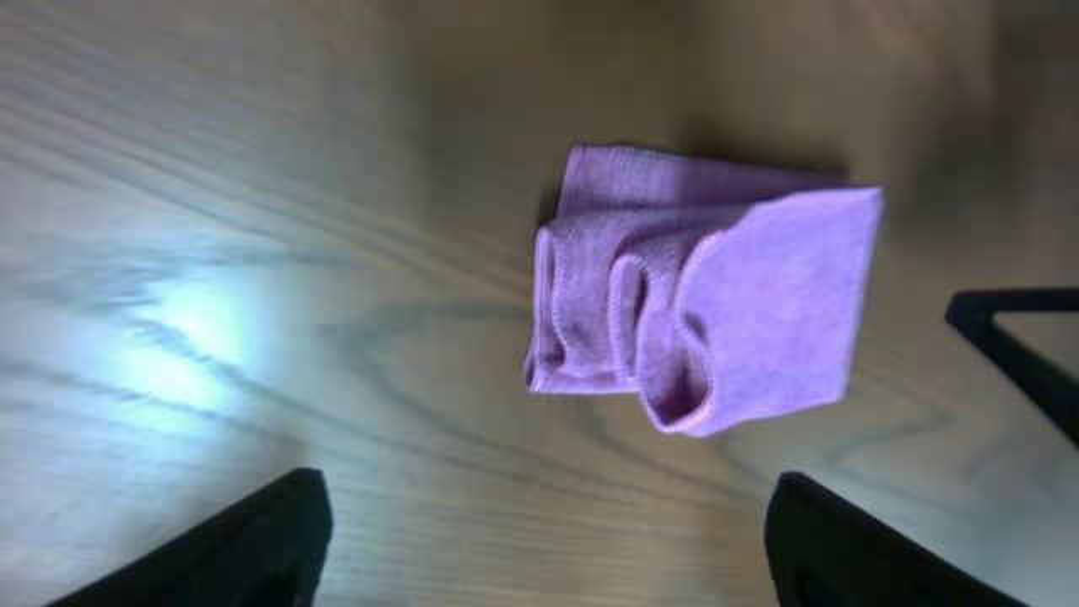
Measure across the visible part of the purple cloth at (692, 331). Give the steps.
Actual size ≈ 13.1 cm
Opposite edges: (678, 432), (718, 161)
Apparent size = √((718 - 678)² + (432 - 161)²) = 274 px
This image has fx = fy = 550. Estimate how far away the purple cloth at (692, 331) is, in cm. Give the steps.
Distance from the camera = focal length · actual size / apparent size = 550 · 13.1 / 274 = 26.3 cm
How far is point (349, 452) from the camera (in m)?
0.247
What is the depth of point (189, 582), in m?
0.060
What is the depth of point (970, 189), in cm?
33.0
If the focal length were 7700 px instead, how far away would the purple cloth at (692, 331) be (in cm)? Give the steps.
Distance from the camera = focal length · actual size / apparent size = 7700 · 13.1 / 274 = 368.1 cm
